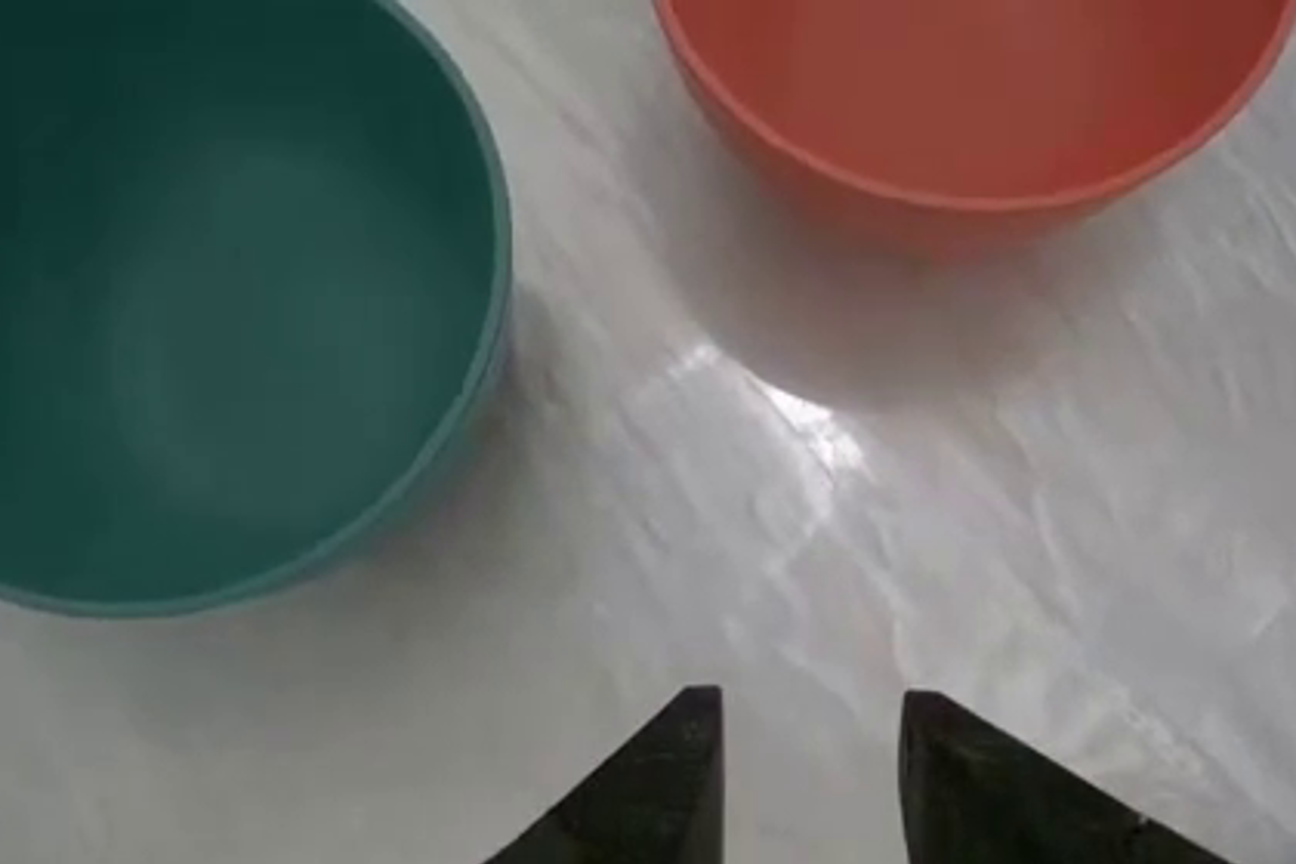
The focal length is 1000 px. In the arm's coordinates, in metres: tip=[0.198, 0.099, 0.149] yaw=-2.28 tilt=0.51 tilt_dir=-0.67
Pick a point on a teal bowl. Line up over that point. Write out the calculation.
Teal bowl: pixel (149, 251)
Spot straight below the gripper: (775, 723)
Offset right in the image: about -0.174 m
Offset up in the image: about 0.129 m
Image right, in the arm's axes = (cos(yaw), sin(yaw)) = (cos(-2.28), sin(-2.28)) = (-0.651, -0.759)
Image up, in the arm's axes = (-sin(yaw), cos(yaw)) = (0.759, -0.651)
Move = offset right * image right + offset up * image up = -0.174 * (-0.651, -0.759) + 0.129 * (0.759, -0.651) = (0.211, 0.048) m
Goal = tip + move = (0.198, 0.099) + (0.211, 0.048) = (0.409, 0.147) m
Length of the move = sqrt(0.211^2 + 0.048^2) = 0.216 m
Lined up to begin with (within 0.02 m)? 0.216 >= 0.02, so no
